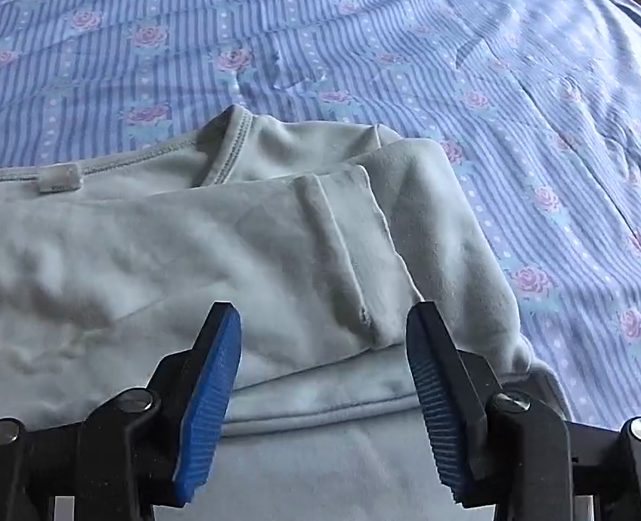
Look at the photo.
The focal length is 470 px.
Prompt: Measure how much further back the spot at <324, 290> is relative to the spot at <294, 490>.
Response: 2.9 cm

Prompt: Measure how much further back the spot at <90, 106> is relative to the spot at <38, 339>.
Response: 7.3 cm

Prompt: Measure how much further back the spot at <380, 75> is relative to the white long-sleeved shirt at <88, 280>.
Response: 11.6 cm

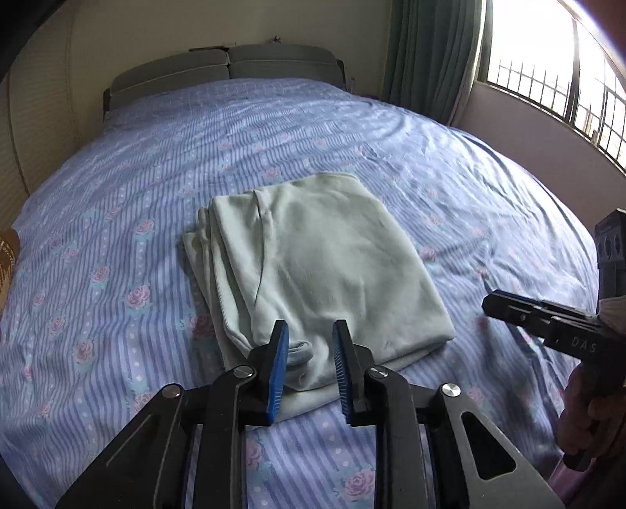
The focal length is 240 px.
Prompt: Measure how much further back the spot at <288, 90> is relative to the pale mint garment at <313, 266>.
Response: 88.2 cm

